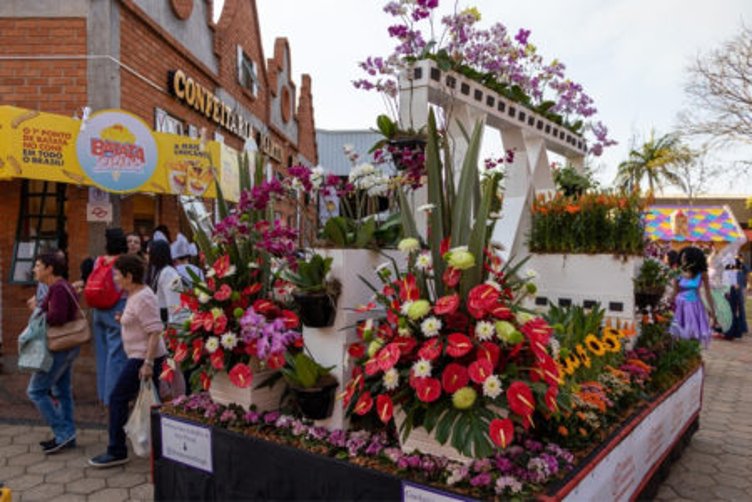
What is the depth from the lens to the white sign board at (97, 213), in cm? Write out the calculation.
Edge pixels: (86, 213), (112, 213)
Actual size across the line of sight ~ 30.7 cm
Size in pixels = 112 - 86 = 26 px
Focal length ~ 540 px
Depth = focal length * actual size / size in pixels = 540 * 30.7 / 26 = 637.6 cm
